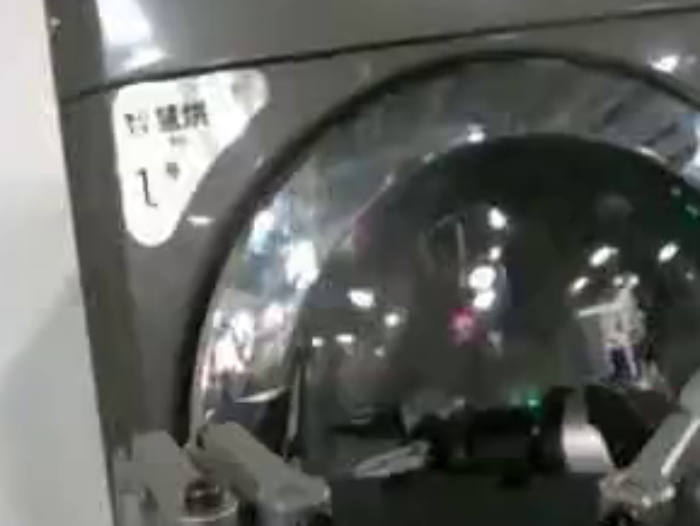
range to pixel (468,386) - 63 cm
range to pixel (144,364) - 61 cm
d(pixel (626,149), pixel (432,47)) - 17 cm
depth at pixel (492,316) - 63 cm
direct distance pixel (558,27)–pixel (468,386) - 30 cm
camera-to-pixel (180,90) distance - 61 cm
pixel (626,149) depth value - 62 cm
